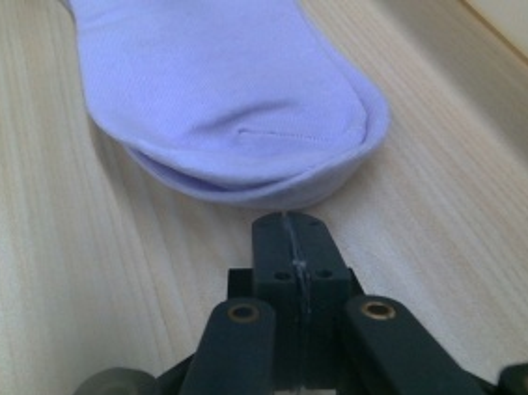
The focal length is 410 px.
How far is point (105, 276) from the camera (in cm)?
11.8
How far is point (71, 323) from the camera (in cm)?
11.3
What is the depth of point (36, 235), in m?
0.126
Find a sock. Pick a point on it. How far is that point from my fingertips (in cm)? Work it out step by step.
Where the fingertips would meet: pixel (281, 254), depth ≈ 11.2 cm
Sock: pixel (237, 107), depth ≈ 12.7 cm
Ahead = object depth − fingertip depth = 12.7 − 11.2 = 1.5 cm
Right of the fingertips ≈ -1.2 cm
Down from the fingertips ≈ -4.5 cm
Straight-line distance = √(ahead² + right² + down²) = √(1.5² + (-1.2)² + (-4.5)²) = 4.9 cm
